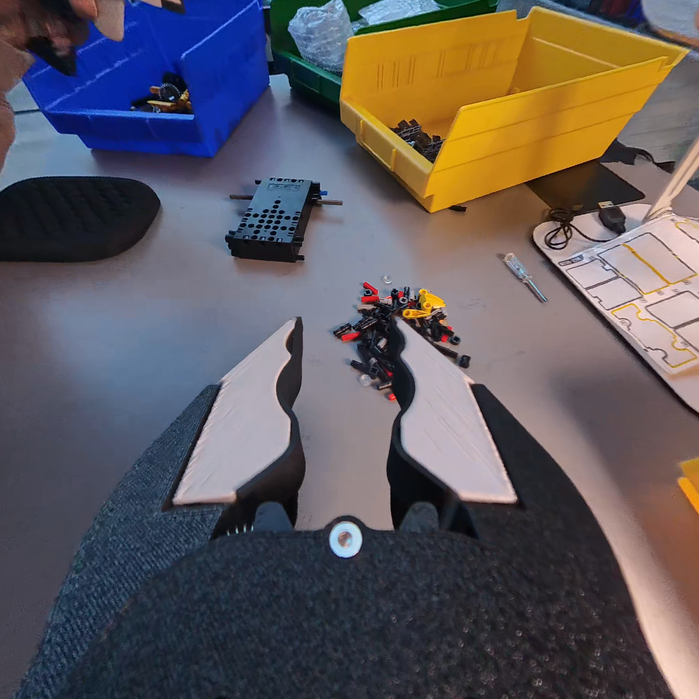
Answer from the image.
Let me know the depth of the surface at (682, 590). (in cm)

15.6

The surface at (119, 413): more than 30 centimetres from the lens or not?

No.

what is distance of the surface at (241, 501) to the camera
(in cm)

6.2

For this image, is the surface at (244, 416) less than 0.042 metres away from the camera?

No.

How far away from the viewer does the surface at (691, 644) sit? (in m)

0.145

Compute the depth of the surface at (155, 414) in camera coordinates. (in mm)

211

